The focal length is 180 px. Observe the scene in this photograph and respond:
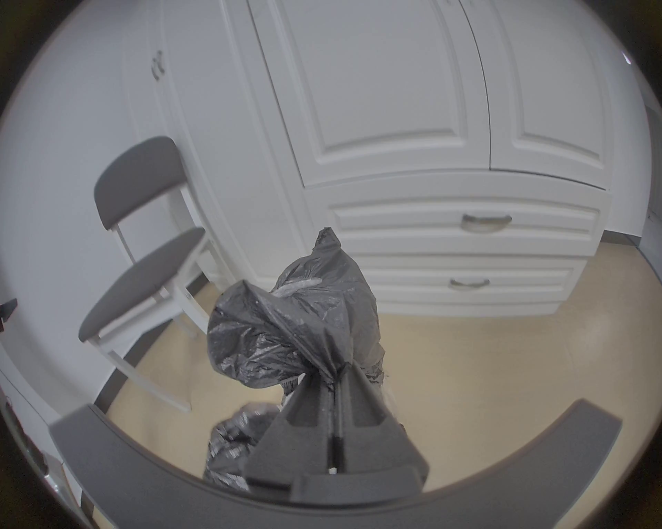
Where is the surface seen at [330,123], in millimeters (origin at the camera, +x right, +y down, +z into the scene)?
(-2, -278, 296)

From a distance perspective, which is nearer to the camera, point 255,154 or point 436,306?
point 255,154

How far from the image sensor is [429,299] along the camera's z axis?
48.7 centimetres

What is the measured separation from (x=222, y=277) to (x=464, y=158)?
1.025 m

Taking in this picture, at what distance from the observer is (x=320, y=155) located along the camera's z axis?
344mm

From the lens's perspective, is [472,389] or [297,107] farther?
[472,389]

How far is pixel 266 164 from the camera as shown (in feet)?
1.281

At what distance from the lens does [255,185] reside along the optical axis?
438 mm

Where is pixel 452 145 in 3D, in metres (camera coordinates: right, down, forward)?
(0.219, -0.217, 0.247)

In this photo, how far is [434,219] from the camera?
0.335 m

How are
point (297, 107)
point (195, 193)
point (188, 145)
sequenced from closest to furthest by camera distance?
1. point (297, 107)
2. point (188, 145)
3. point (195, 193)

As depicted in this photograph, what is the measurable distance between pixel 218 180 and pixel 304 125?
333mm

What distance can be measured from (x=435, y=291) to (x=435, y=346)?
0.165 meters

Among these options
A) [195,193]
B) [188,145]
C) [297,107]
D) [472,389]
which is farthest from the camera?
[195,193]

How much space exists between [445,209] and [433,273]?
0.180 m

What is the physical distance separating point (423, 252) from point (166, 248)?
692 millimetres

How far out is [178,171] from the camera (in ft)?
1.398

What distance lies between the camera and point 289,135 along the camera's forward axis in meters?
0.331

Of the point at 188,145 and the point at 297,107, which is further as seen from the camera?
the point at 188,145

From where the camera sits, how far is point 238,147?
0.379 m

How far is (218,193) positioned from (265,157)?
0.771ft

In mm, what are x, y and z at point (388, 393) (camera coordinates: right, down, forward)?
(148, 330, 390)

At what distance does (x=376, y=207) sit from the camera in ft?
1.209
